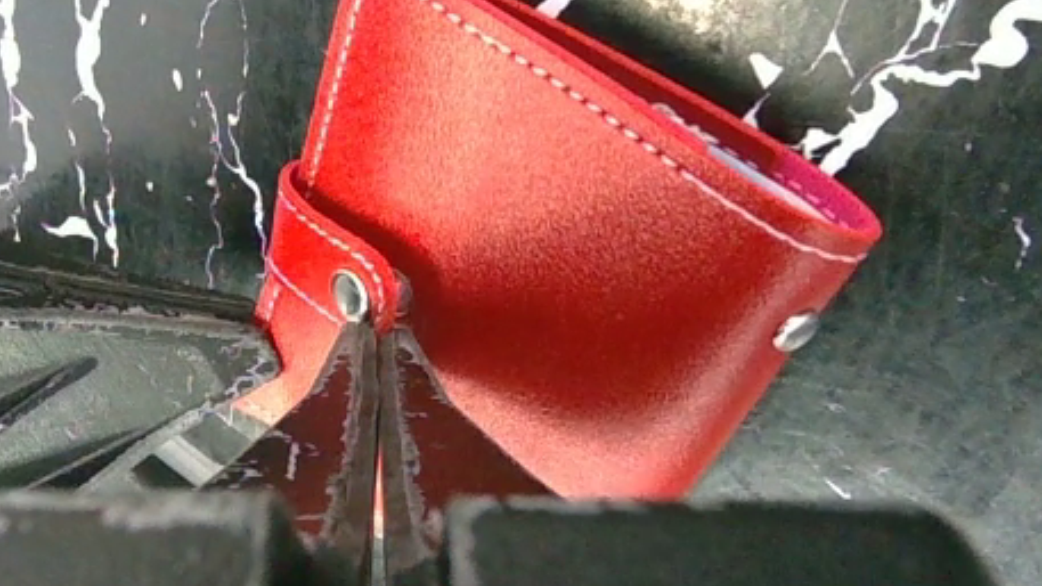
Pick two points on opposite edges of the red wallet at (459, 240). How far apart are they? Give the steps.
Actual size ≈ 8.3 cm
Edges: (289, 164), (770, 380)
Size in the image = √((770 - 289)² + (380 - 164)²) = 527 px
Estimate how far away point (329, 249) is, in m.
0.15
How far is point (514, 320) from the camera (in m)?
0.13
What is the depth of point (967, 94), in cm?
10.6
